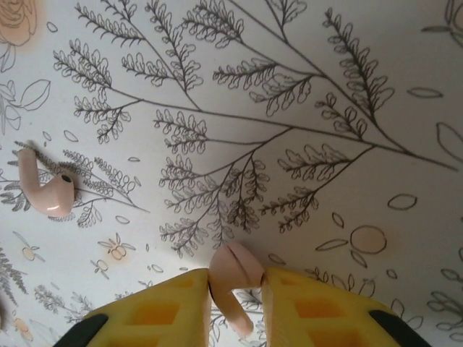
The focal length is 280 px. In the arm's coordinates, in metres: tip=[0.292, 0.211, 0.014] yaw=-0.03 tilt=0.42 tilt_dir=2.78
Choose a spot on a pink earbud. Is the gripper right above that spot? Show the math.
Pink earbud: at (235, 269)
Going straight down, the gripper lands at: (237, 280)
Error right in the image ≈ 0.001 m
Error up in the image ≈ 0.008 m
Image right, in the arm's axes = (cos(yaw), sin(yaw)) = (cos(-0.03), sin(-0.03)) = (1.000, -0.030)
Image up, in the arm's axes = (-sin(yaw), cos(yaw)) = (0.030, 1.000)
Move = error right * image right + error up * image up = 0.001 * (1.000, -0.030) + 0.008 * (0.030, 1.000) = (0.001, 0.008) m
Target = tip + move = (0.292, 0.211) + (0.001, 0.008) = (0.293, 0.219) m
Length of the move = sqrt(0.001^2 + 0.008^2) = 0.008 m
Lined up (within 0.02 m)? 0.008 < 0.02, so yes
